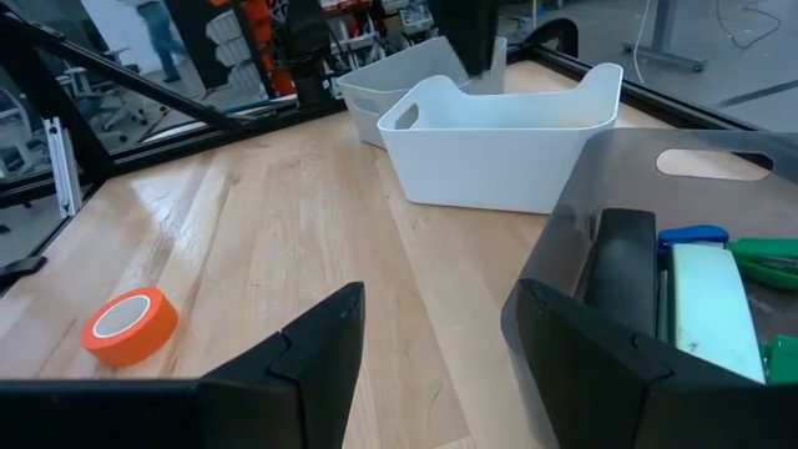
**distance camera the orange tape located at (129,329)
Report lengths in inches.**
11.7 in

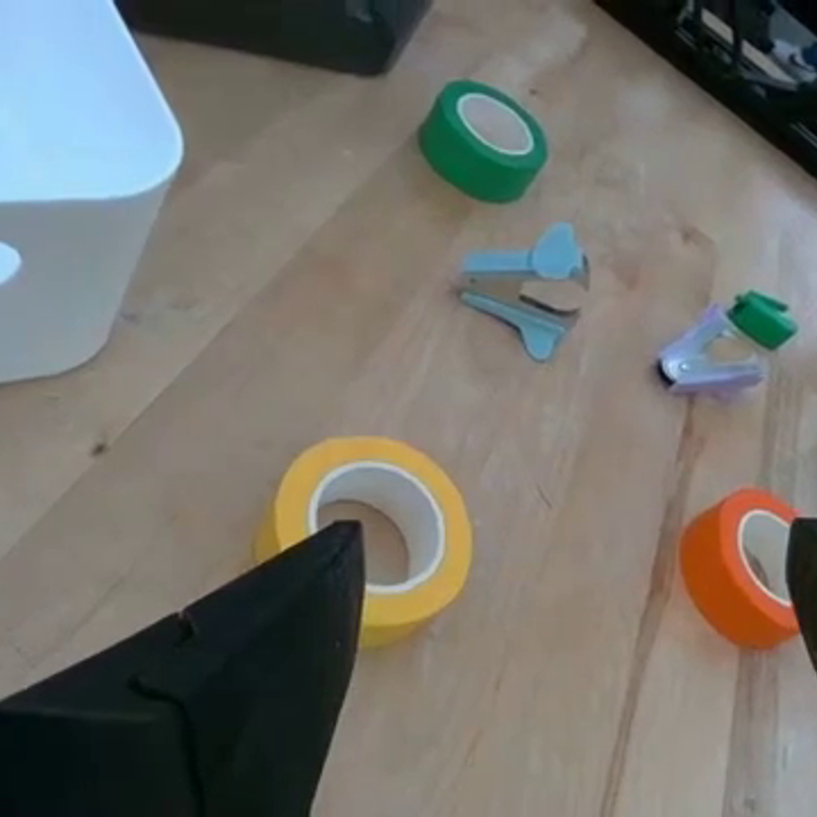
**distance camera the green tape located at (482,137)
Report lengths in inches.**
14.1 in

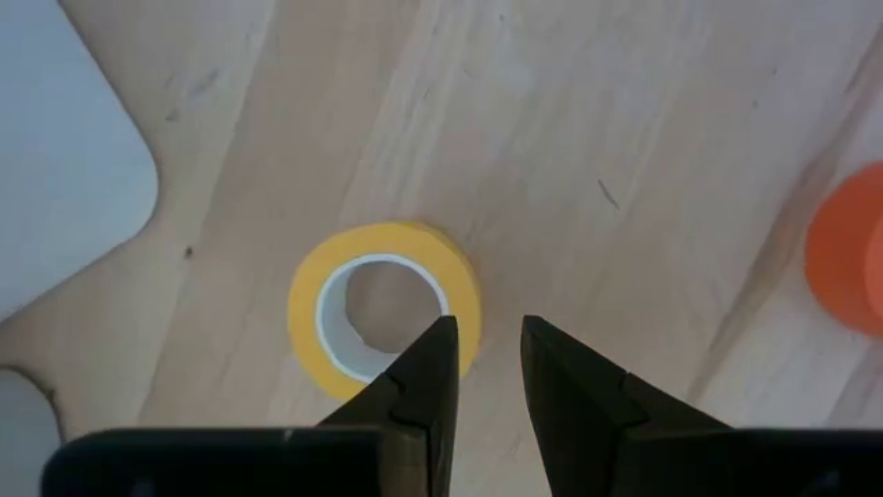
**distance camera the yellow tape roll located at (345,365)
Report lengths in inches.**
5.6 in

